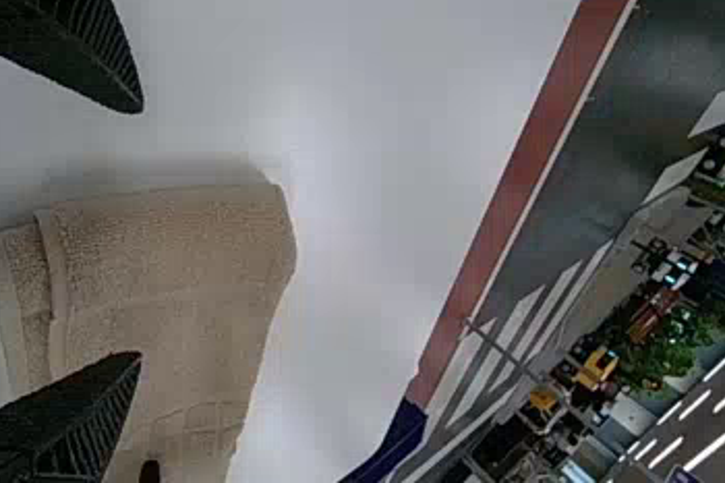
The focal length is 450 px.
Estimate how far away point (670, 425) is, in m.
8.051
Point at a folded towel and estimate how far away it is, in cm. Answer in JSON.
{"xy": [183, 256], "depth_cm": 27.2}
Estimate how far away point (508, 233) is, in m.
3.010
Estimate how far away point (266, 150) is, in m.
0.293
